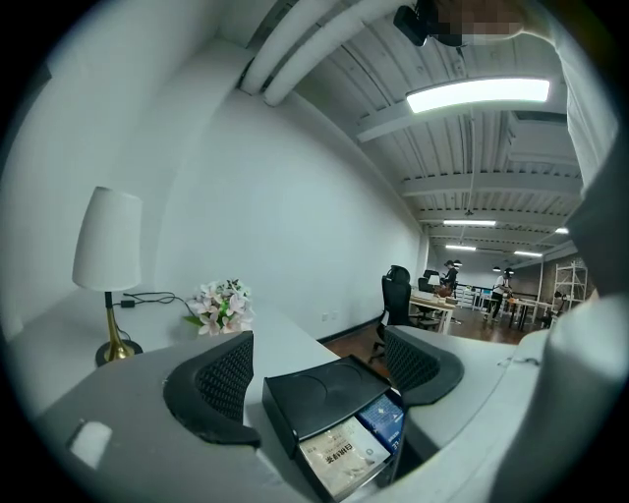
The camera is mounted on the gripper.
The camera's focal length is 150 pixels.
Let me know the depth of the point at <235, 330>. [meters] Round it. Around 0.34 m.
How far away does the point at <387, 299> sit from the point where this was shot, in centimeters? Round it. Depth: 149 cm.
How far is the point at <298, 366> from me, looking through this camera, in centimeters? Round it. 37 cm, roughly.
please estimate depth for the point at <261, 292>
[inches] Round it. Roughly 43 in.
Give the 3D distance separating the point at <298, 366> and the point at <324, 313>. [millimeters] roughly 1292 mm
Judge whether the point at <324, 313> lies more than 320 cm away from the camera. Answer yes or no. no
